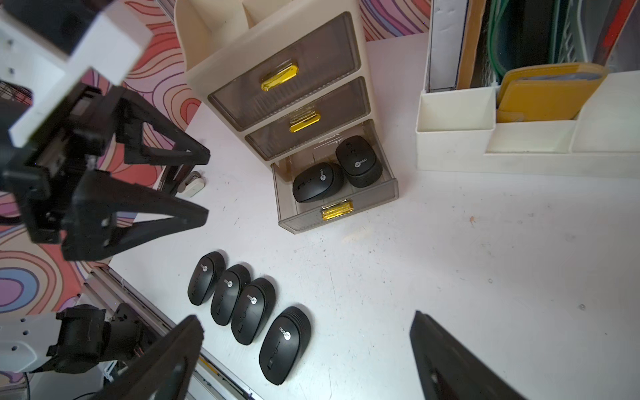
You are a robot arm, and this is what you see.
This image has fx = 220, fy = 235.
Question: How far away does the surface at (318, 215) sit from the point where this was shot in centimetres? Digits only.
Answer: 36.8

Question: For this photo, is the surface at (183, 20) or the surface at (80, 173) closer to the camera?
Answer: surface at (80, 173)

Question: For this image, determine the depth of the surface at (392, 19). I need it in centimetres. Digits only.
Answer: 50.9

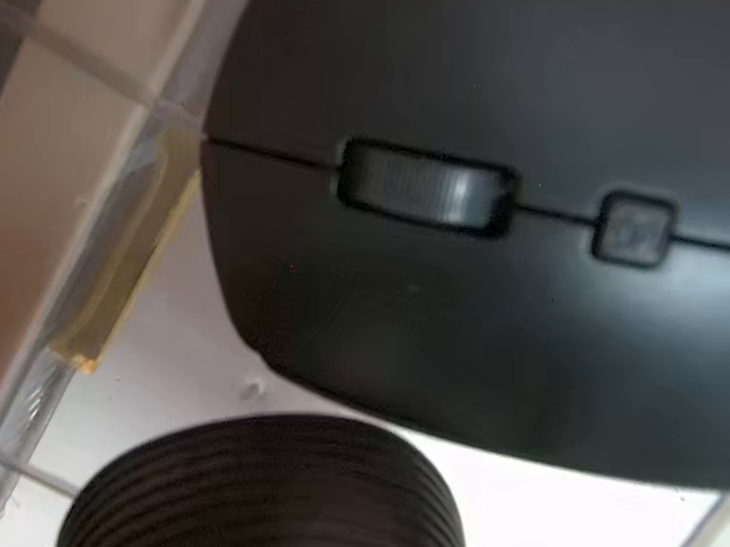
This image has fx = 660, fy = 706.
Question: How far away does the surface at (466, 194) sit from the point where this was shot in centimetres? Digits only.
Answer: 7.1

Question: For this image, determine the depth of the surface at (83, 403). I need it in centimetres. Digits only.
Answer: 18.4

